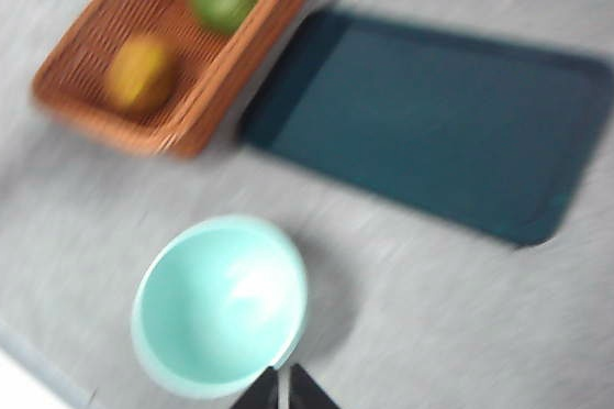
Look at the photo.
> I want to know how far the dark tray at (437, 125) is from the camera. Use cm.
Roughly 38.4 centimeters from the viewpoint.
